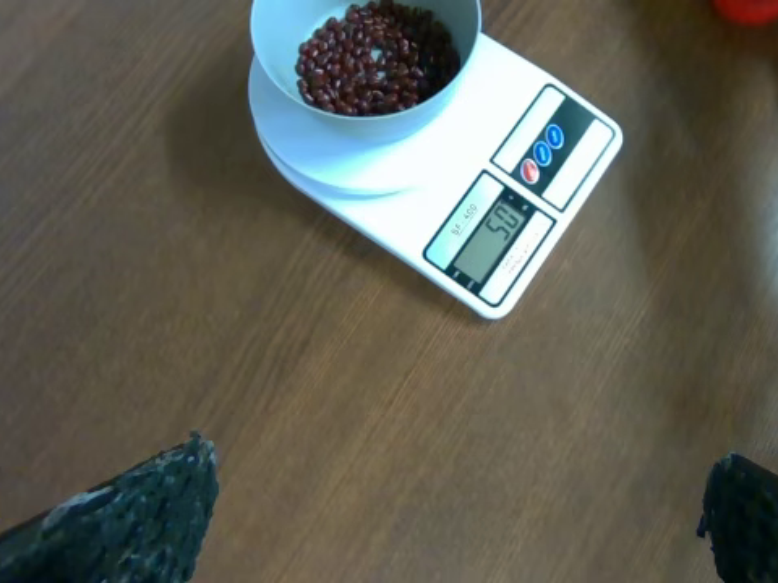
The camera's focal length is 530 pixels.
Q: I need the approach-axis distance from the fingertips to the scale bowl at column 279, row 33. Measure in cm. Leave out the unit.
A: 25.5
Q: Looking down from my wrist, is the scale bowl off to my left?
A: Yep
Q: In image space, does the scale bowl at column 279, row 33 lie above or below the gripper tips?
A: Above
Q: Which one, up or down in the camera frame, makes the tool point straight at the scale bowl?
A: up
